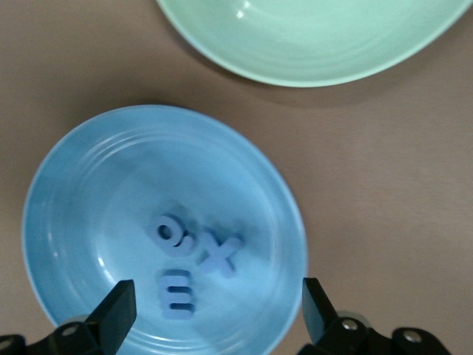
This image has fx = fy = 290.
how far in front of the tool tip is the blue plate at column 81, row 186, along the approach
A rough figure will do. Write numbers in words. Fifty-eight millimetres.
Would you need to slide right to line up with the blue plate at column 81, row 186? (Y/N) N.
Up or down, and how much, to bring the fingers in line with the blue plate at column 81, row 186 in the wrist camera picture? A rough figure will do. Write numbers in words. Forty-eight millimetres up.
